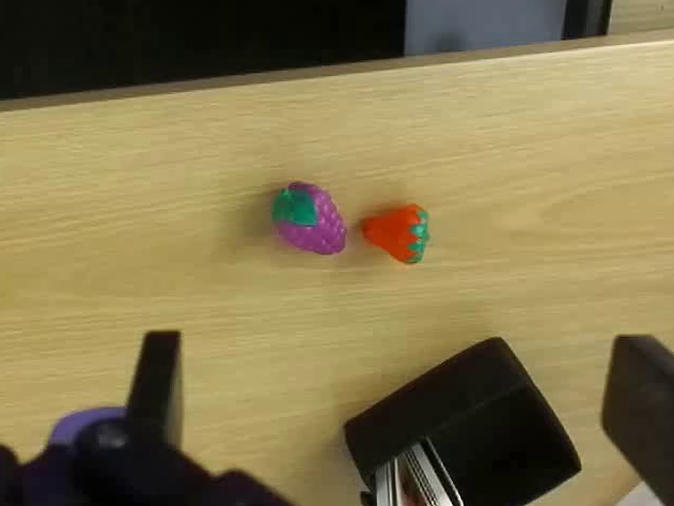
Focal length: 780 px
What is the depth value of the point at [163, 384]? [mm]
130 mm, roughly.

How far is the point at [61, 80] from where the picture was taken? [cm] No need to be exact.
Looks like 130 cm.

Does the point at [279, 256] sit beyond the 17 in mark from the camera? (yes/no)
yes

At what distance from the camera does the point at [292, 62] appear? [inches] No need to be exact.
The camera is 54 in from the point at [292, 62].

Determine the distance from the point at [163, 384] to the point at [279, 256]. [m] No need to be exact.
They're about 0.50 m apart.

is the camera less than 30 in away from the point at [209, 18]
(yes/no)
no

